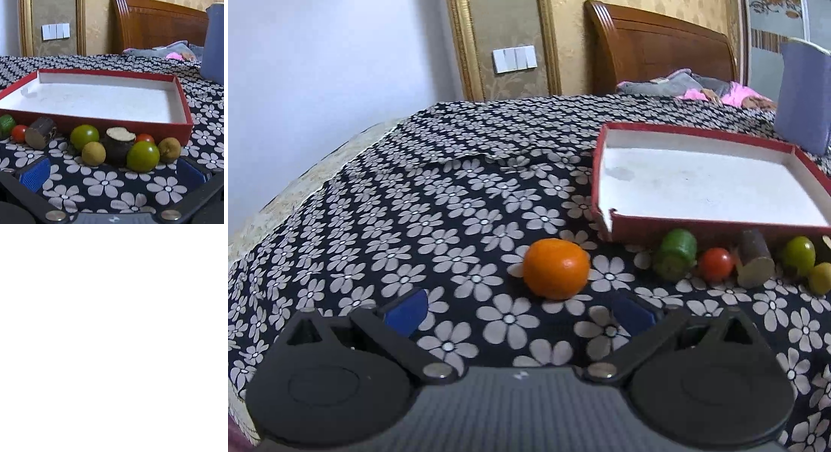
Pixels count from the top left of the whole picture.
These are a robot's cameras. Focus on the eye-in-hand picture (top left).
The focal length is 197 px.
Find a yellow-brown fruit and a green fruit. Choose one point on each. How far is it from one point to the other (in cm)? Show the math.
Yellow-brown fruit: pixel (93, 153), depth ≈ 20.6 cm
Green fruit: pixel (142, 156), depth ≈ 19.5 cm
Difference in the image plane ≈ 5.1 cm
Depth difference = 20.6 − 19.5 = 1.1 cm
Total distance = √(difference in the image plane² + depth difference²) = √(5.1² + 1.1²) = 5.2 cm
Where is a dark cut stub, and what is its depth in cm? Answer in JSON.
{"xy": [119, 145], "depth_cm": 21.1}
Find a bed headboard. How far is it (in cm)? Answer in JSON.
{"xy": [157, 22], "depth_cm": 144.1}
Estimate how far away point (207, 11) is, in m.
0.488
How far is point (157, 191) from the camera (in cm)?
16.9
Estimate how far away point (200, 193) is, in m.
0.067
